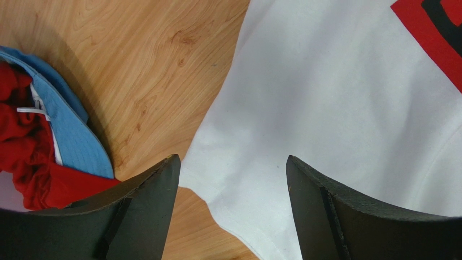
The red cloth near (52, 184) won't move. To reach it, does the white cloth near (337, 98) go up or down in the image?
Answer: down
hey, is the white cloth near (337, 98) to the right of the gripper right now?
Answer: yes
To close up the space between the gripper and the red cloth near (52, 184), which way should the gripper move sideways?
Answer: left
After the gripper moves 2 cm in its pointing direction, are the fingertips beyond the point level with the red cloth near (52, 184)?
Answer: no
If the white cloth near (337, 98) is the reference, is the red cloth near (52, 184) closer to the camera or farther away?
Answer: farther
